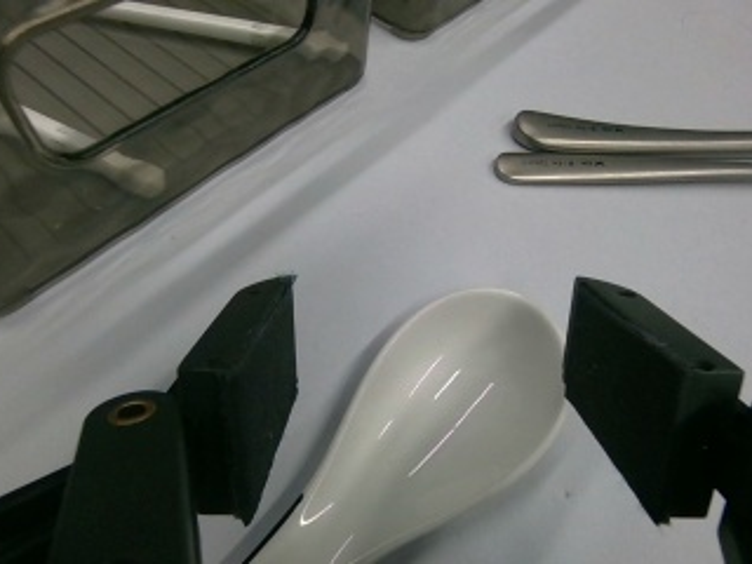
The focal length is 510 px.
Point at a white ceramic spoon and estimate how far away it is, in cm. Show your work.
Position in the image: (447, 428)
Edge pixels: (351, 408), (489, 493)
Apparent size = √((489 - 351)² + (493 - 408)²) = 162 px
Real size ≈ 3.9 cm
Distance from the camera = focal length · real size / apparent size = 510 · 3.9 / 162 = 12.3 cm
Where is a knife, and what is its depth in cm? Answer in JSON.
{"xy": [544, 132], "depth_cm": 18.6}
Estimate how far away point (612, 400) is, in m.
0.082
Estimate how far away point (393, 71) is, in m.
0.203
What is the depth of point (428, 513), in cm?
11.6
